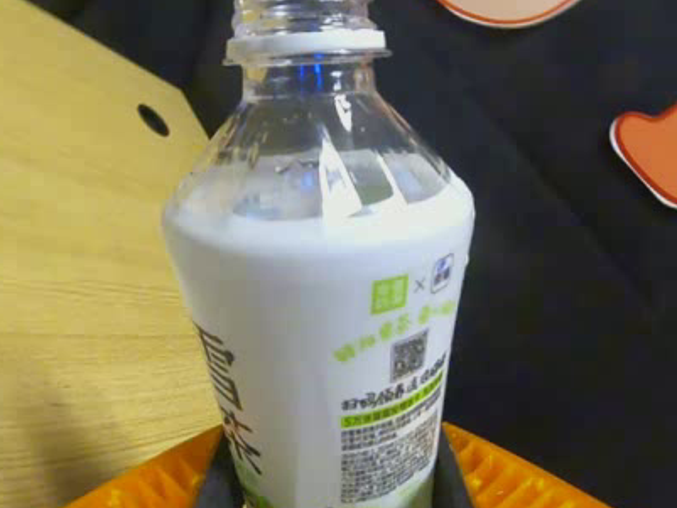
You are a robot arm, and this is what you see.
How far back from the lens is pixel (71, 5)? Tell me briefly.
Pixel (71, 5) sits about 29.8 inches away.

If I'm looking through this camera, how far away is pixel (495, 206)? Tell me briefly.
About 20.2 inches.

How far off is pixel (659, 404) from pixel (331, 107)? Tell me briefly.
18.8 inches

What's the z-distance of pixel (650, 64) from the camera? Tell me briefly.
The depth is 17.3 inches.

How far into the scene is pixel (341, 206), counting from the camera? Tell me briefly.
It's about 3.3 inches away.

